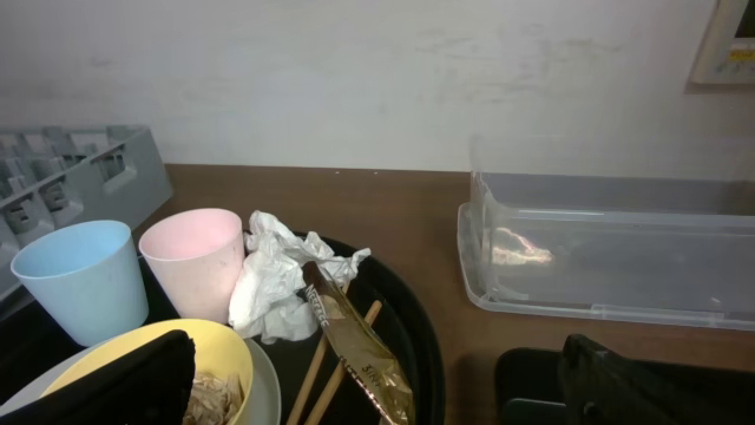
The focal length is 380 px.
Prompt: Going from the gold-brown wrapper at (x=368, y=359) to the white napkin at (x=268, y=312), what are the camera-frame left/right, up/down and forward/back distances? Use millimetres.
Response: 82 mm left, 21 mm up, 46 mm forward

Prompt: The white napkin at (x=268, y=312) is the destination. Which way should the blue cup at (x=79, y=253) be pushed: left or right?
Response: right

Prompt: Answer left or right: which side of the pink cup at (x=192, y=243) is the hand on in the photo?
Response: right

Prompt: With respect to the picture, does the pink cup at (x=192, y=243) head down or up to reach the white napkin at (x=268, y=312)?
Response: down

